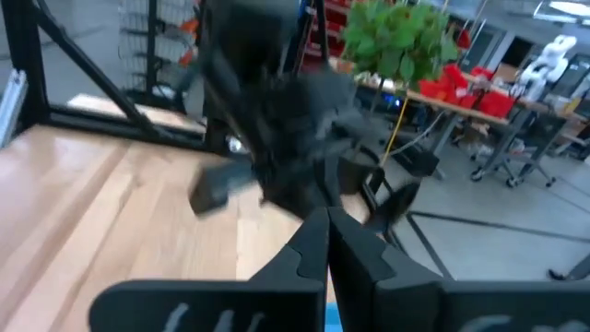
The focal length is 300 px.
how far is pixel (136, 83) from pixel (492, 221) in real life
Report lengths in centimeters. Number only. 313.2
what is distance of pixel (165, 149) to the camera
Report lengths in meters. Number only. 0.635
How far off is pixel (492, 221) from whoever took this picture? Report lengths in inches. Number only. 97.8
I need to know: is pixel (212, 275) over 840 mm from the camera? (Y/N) N
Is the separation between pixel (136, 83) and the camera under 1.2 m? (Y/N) N
